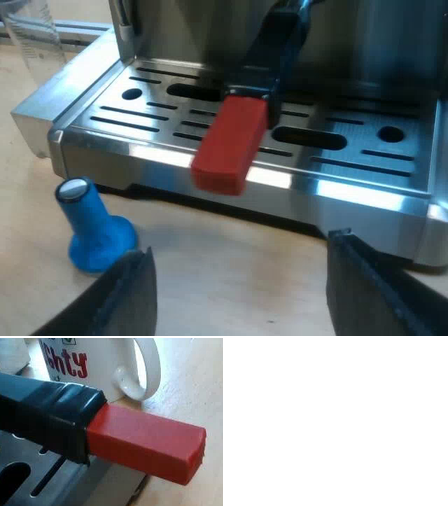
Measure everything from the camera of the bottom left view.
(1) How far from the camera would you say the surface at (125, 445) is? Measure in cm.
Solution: 20.6 cm.
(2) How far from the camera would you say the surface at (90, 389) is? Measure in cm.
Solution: 22.4 cm.
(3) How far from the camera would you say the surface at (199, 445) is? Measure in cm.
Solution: 20.0 cm.
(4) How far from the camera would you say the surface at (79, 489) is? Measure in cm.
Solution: 32.2 cm.
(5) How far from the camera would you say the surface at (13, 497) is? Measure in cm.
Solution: 32.2 cm.
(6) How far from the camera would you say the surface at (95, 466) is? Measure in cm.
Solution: 33.4 cm.
